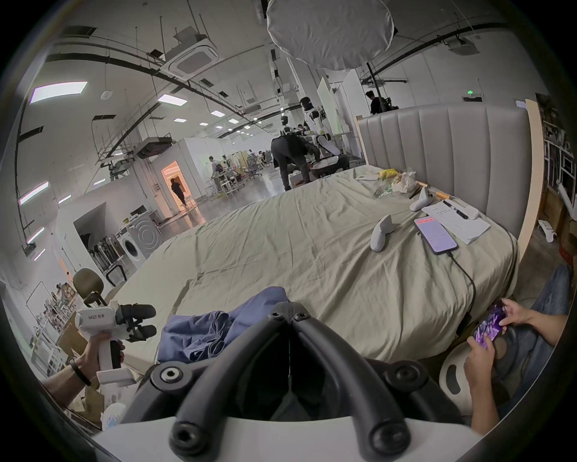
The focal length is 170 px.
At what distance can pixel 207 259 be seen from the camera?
2.305ft

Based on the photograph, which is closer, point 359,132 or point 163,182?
point 359,132

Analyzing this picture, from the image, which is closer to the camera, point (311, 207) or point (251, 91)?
point (311, 207)

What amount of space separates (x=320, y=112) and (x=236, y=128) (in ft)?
17.950

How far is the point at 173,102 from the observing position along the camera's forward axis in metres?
3.074

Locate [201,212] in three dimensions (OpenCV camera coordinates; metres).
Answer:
(-2.683, -0.573, 4.811)

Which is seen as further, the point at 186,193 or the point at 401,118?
the point at 186,193

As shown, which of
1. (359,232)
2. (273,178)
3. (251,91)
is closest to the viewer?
(359,232)

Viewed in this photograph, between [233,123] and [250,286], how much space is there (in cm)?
822.8

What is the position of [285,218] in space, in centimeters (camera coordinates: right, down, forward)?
(-1.7, -5.7, 78.9)

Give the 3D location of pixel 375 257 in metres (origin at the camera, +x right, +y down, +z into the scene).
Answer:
(0.222, 0.066, 0.396)

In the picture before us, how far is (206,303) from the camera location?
447mm

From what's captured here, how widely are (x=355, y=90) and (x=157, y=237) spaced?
13.918 ft

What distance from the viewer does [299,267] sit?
470 mm

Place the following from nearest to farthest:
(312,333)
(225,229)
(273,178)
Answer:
(312,333), (225,229), (273,178)

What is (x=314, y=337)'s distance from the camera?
74 millimetres

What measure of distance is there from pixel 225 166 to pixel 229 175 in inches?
22.79

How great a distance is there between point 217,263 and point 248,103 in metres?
8.494

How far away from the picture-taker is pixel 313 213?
737 mm

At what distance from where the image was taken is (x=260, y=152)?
6.615 metres

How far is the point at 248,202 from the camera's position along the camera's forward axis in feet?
12.069

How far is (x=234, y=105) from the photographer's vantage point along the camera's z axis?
20.733 ft

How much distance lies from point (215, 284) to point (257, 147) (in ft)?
24.280
